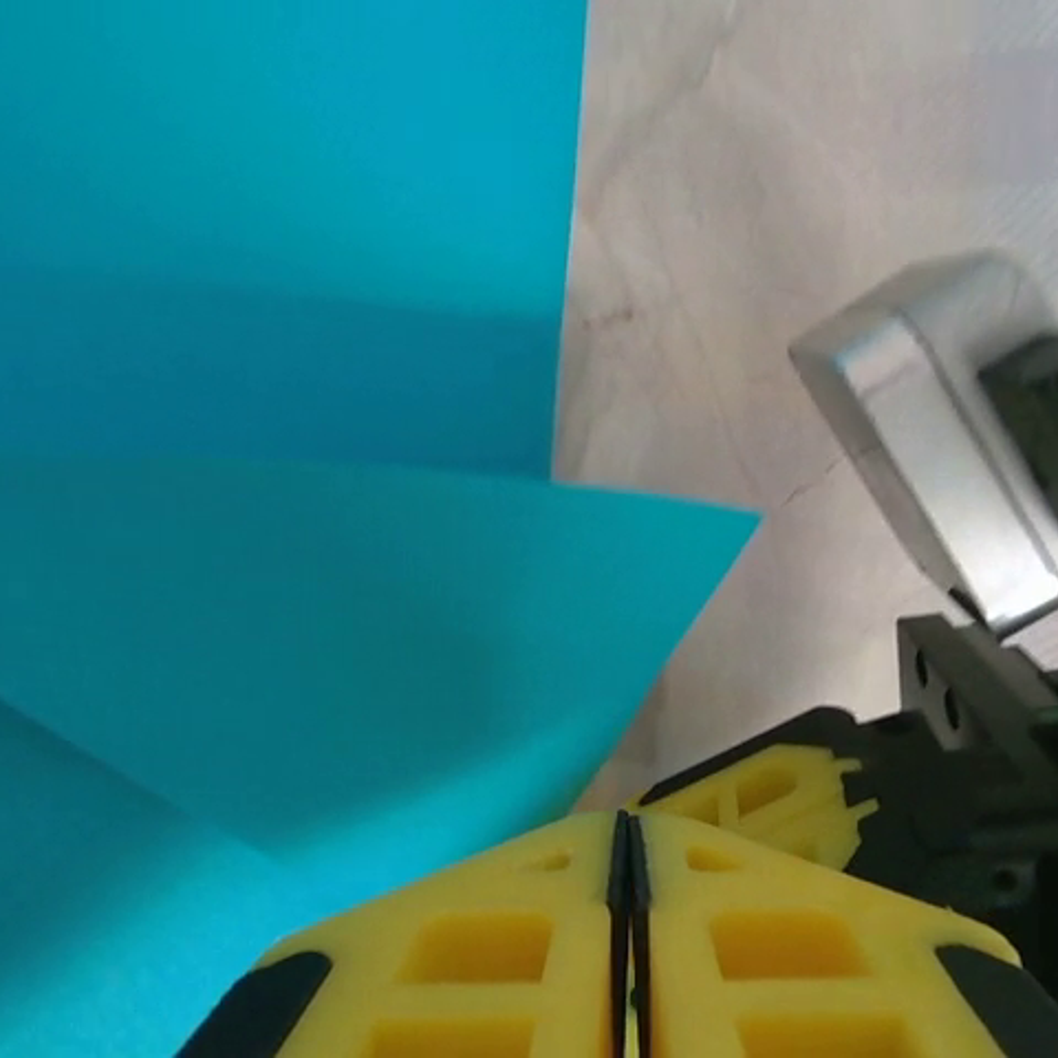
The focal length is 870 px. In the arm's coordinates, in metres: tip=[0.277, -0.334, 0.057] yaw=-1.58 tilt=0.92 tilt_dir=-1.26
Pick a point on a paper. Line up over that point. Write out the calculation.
Paper: pixel (239, 439)
Spot straight below the gripper: (411, 761)
Gap right in the picture ≈ -0.020 m
Gap up in the picture ≈ 0.045 m
Picture right, in the arm's axes = (cos(yaw), sin(yaw)) = (cos(-1.58), sin(-1.58)) = (-0.009, -1.000)
Picture up, in the arm's axes = (-sin(yaw), cos(yaw)) = (1.000, -0.009)
Move = gap right × picture right + gap up × picture up = -0.020 × (-0.009, -1.000) + 0.045 × (1.000, -0.009) = (0.045, 0.020) m
New position = tip + move = (0.277, -0.334) + (0.045, 0.020) = (0.322, -0.314) m
Distance to move = √(0.045² + 0.020²) = 0.049 m
Already lined up (within 0.02 m)? 0.049 ≥ 0.02, so no
